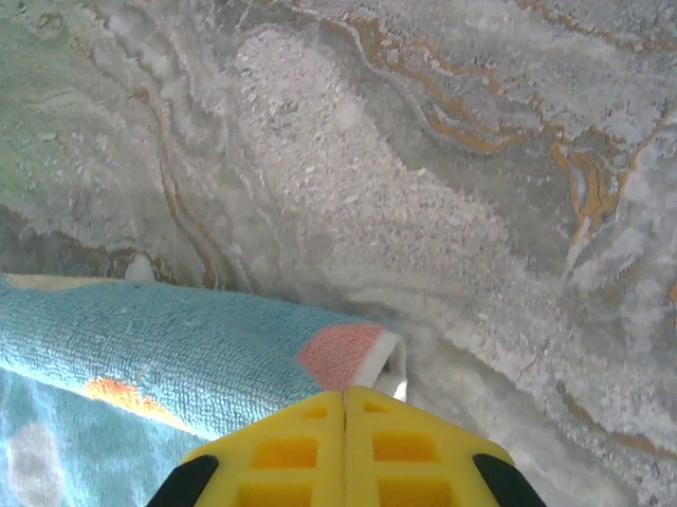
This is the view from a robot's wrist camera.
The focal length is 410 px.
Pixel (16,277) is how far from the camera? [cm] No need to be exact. 18 cm from the camera.
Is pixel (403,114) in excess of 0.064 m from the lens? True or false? True.
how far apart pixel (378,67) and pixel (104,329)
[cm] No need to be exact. I'd say 14 cm.
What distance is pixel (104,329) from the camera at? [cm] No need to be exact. Roughly 14 cm.
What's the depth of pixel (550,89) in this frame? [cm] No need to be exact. 14 cm.
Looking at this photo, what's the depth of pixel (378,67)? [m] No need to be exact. Somewhere near 0.17 m.
